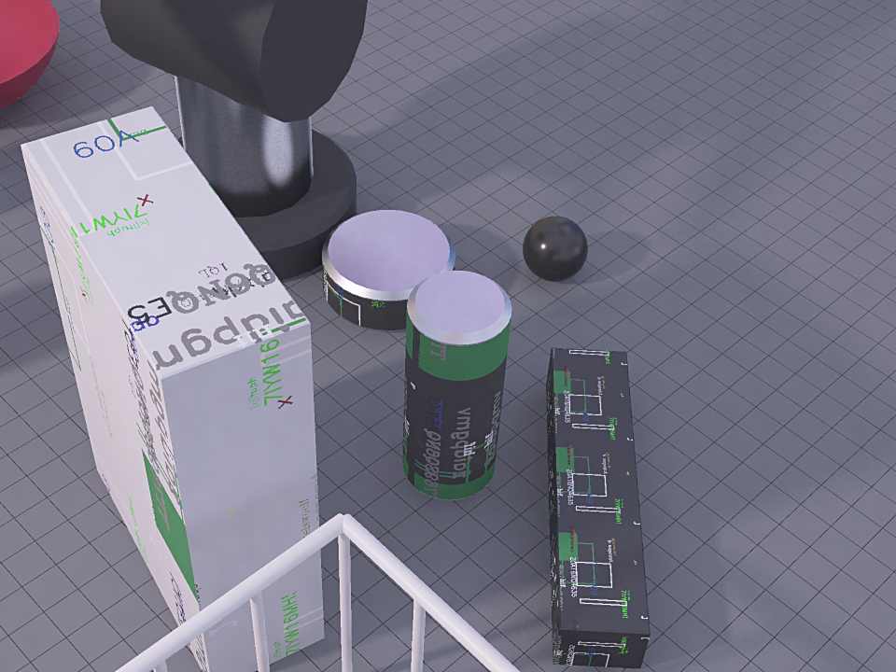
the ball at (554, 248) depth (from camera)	33.1 inches
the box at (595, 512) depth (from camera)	27.5 inches
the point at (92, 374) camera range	24.9 inches
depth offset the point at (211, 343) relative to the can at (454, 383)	-6.5 inches
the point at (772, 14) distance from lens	43.9 inches
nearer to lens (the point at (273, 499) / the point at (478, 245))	the point at (273, 499)
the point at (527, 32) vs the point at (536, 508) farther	the point at (527, 32)
